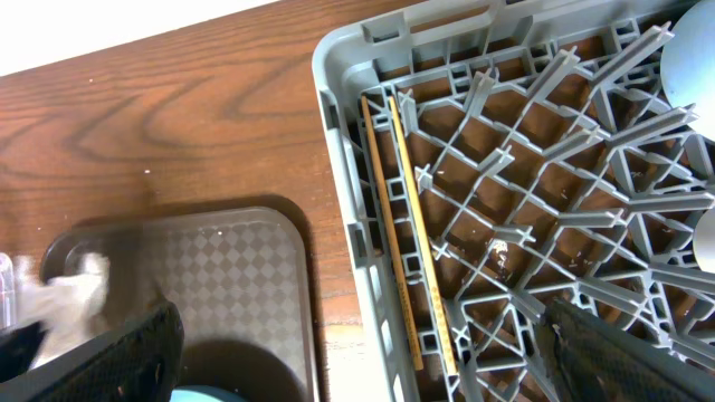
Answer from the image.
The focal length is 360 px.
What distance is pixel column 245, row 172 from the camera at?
36.6 centimetres, roughly.
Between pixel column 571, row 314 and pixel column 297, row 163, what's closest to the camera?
That would be pixel column 571, row 314.
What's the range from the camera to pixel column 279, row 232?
Its depth is about 35.1 centimetres.
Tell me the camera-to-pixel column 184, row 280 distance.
The camera is 36.9 centimetres from pixel column 184, row 280.
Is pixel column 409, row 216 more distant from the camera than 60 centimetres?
no
